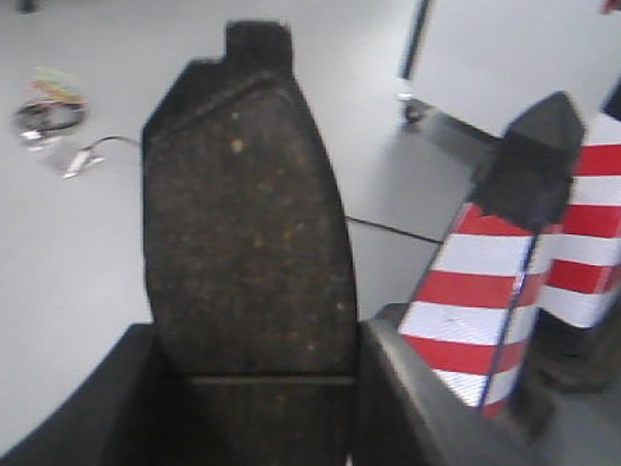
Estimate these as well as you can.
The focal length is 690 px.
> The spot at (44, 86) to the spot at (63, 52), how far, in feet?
0.9 ft.
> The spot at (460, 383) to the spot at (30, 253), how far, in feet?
3.2 ft.
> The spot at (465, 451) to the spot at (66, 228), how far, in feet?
5.4 ft.
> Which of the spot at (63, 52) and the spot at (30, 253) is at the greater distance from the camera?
The spot at (63, 52).
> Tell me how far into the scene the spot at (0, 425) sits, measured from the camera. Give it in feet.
4.0 ft.
